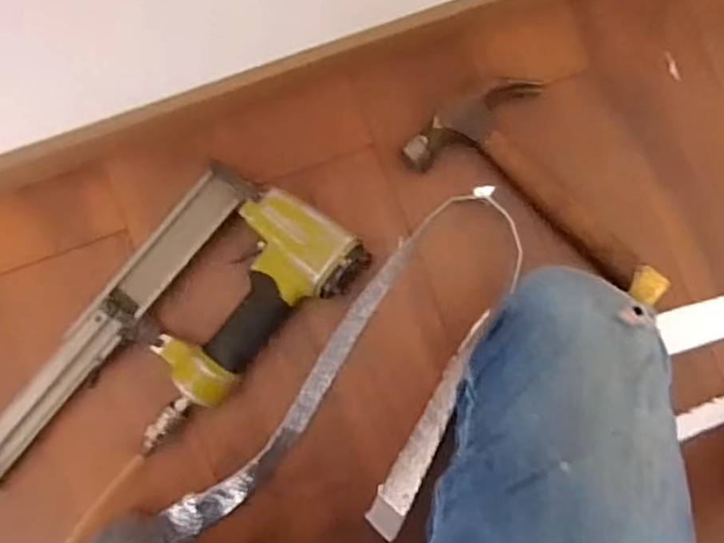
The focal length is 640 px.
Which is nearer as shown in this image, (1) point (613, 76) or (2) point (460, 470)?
(2) point (460, 470)

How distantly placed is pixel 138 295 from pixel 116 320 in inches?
1.10

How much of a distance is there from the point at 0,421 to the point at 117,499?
0.119 metres

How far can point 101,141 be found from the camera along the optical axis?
644mm

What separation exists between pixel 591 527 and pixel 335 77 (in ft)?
1.507

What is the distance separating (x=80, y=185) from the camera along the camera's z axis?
65.5 centimetres

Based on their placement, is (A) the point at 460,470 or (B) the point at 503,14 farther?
(B) the point at 503,14

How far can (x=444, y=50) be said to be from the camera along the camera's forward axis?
638mm

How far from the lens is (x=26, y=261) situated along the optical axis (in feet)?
2.205

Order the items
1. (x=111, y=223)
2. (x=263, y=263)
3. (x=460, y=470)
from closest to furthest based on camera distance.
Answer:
(x=460, y=470) < (x=263, y=263) < (x=111, y=223)

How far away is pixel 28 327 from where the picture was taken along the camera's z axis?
66.9 cm

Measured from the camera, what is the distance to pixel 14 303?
2.201 ft

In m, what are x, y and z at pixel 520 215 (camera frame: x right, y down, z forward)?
(0.162, -0.058, 0.637)

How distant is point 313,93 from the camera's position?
64.2 centimetres

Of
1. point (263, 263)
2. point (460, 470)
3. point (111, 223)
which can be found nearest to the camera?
point (460, 470)

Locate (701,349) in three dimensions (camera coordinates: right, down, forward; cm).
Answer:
(34.5, 8.0, 60.9)

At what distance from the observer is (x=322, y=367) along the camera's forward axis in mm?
612

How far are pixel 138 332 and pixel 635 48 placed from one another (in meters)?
0.565

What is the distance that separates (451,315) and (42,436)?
1.267ft

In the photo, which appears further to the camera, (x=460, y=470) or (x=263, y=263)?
(x=263, y=263)

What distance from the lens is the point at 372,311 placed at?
24.88 inches

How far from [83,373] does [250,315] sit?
151 mm

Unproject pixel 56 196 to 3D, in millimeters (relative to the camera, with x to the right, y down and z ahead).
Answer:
(-275, -71, 656)
